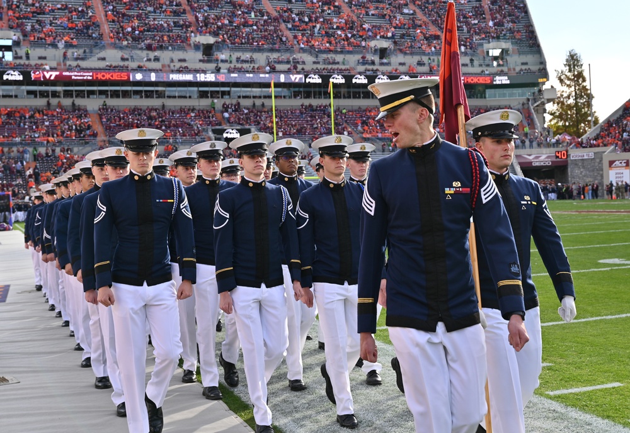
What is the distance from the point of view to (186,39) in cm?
5062

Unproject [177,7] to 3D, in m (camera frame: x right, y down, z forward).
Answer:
(-11.24, -17.06, 53.53)

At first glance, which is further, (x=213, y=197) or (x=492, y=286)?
(x=213, y=197)

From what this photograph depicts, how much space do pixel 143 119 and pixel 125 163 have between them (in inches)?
1675

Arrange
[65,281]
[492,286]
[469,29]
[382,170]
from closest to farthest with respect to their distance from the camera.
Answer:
[382,170], [492,286], [65,281], [469,29]

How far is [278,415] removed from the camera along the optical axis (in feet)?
17.8

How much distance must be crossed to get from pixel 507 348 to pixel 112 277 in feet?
10.1

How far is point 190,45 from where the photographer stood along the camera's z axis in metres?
50.2

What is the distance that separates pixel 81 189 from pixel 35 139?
1391 inches

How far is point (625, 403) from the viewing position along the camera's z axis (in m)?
5.12

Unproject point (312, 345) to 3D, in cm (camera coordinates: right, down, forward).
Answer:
(-4, 164, 835)

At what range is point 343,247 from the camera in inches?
227

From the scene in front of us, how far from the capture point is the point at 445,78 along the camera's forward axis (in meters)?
4.80

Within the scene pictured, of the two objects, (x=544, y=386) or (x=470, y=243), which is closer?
(x=470, y=243)

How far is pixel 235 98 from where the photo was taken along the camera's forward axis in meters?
50.4

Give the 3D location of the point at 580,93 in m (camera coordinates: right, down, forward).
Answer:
(29.55, -13.71, 72.94)

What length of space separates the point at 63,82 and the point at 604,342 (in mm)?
46425

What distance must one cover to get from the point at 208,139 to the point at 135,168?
38.0 metres

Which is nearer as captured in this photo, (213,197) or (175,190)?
(175,190)

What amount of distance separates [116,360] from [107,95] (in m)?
45.1

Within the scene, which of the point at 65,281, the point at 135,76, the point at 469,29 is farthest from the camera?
the point at 469,29

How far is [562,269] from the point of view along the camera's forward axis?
4387 mm

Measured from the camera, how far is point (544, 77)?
56.8 meters
